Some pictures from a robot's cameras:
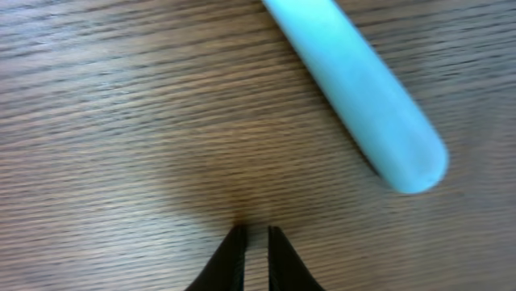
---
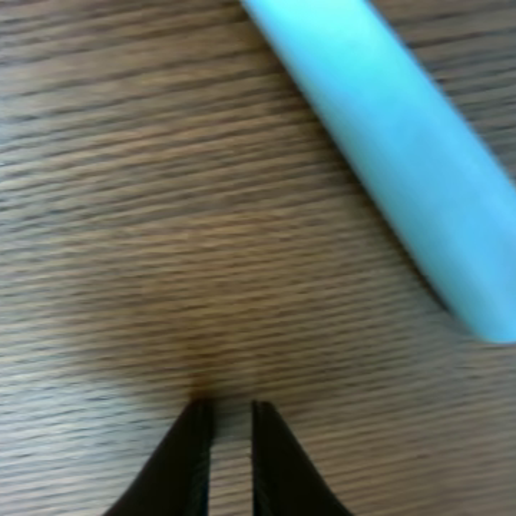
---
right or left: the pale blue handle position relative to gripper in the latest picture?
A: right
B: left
A
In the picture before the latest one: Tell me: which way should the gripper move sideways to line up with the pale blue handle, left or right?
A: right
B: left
A
